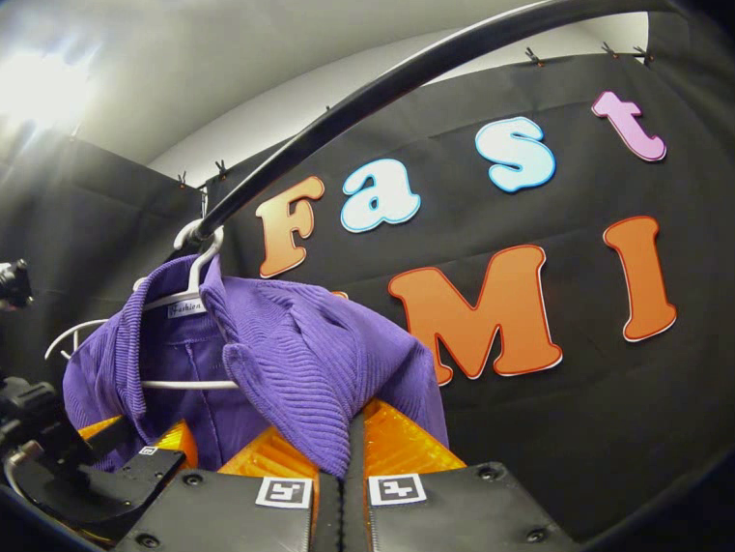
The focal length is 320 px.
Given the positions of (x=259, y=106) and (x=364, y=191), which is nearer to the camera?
(x=364, y=191)

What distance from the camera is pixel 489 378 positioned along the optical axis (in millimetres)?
605

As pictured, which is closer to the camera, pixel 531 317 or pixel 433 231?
pixel 531 317

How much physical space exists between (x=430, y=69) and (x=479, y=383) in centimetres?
65.5

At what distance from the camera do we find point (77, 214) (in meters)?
0.82

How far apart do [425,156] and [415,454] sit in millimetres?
870

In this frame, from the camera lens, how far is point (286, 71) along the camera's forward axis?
5.107 ft

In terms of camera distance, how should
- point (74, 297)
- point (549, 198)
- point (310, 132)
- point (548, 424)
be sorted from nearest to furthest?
point (310, 132) < point (548, 424) < point (549, 198) < point (74, 297)

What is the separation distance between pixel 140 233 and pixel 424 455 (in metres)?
1.25

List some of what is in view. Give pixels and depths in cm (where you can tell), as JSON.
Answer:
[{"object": "garment", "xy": [294, 366], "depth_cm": 12.3}, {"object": "black cloth wall", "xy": [583, 403]}, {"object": "dark curved rail", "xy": [429, 60], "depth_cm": 12.4}]

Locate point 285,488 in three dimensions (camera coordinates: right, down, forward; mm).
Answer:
(-20, 67, 64)

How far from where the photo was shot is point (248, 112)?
1630 mm

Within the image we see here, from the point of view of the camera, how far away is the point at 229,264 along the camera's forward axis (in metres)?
1.07

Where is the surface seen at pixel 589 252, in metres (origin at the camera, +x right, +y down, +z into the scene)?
(0.505, -0.048, 0.570)

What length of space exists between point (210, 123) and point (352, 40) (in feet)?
3.83

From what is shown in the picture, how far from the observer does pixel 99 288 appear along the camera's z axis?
843 millimetres

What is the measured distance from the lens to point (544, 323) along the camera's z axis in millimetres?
584

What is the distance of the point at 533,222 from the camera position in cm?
64.3
